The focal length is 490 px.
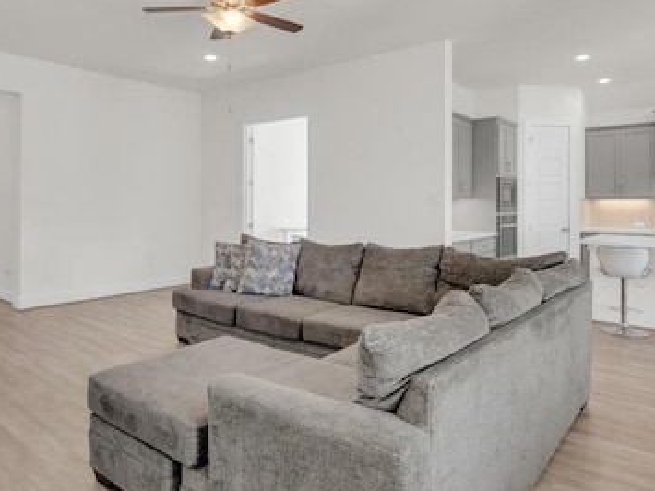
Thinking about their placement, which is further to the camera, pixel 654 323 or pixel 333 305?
pixel 654 323

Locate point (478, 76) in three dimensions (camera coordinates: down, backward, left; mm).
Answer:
(-2241, -6449, -1967)

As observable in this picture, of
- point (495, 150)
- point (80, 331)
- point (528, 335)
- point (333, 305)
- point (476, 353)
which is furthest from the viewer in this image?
point (495, 150)

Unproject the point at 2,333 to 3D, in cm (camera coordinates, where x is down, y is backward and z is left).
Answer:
(79, -447, 300)

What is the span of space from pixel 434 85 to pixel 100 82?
4.09 metres

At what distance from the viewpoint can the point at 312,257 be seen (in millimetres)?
4219

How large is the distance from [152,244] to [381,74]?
12.6ft

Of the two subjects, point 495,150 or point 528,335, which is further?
point 495,150

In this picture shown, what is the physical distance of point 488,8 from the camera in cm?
406

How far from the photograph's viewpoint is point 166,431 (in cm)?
185

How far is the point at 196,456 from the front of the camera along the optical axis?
1792mm

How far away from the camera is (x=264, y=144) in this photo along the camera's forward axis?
7.71 m

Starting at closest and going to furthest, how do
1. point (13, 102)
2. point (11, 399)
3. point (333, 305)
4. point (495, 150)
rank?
point (11, 399), point (333, 305), point (13, 102), point (495, 150)

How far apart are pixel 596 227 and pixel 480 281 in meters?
5.24

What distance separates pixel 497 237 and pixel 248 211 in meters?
3.32

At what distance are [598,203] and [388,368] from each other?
7457mm

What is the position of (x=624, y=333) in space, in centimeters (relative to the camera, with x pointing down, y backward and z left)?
(78, -471, -269)

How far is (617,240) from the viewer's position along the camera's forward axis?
489 centimetres

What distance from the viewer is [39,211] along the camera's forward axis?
18.1 feet

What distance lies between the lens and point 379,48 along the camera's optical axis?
16.7 feet

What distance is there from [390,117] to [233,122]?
2562 mm

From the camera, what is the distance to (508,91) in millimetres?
7146

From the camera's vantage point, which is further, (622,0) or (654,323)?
(654,323)
